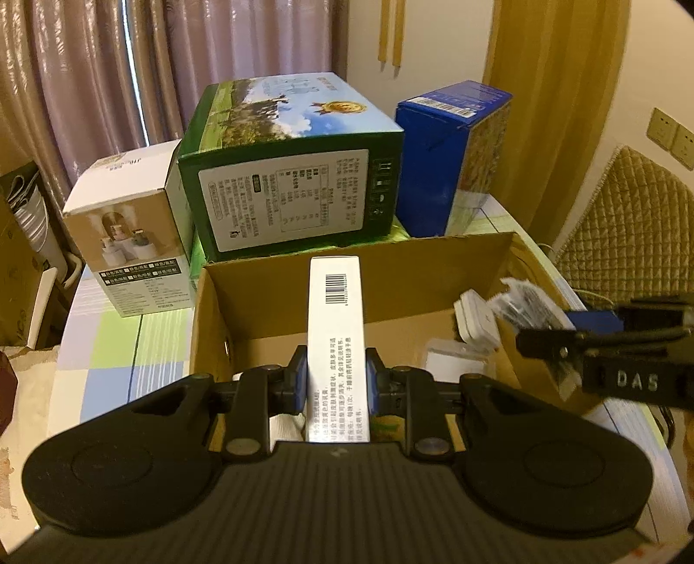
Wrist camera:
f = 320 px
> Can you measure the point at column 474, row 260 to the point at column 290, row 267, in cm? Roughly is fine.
20
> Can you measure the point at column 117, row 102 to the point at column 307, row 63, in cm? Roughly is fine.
77
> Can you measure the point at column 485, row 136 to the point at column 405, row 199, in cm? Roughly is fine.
14
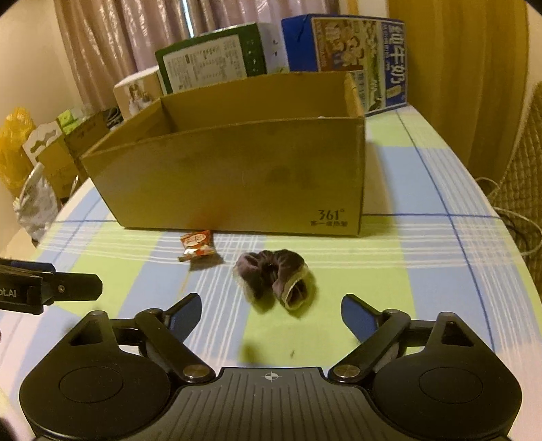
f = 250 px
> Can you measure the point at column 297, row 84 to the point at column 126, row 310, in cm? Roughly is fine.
38
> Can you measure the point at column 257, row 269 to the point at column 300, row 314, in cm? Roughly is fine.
5
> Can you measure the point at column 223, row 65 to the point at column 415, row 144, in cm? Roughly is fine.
37
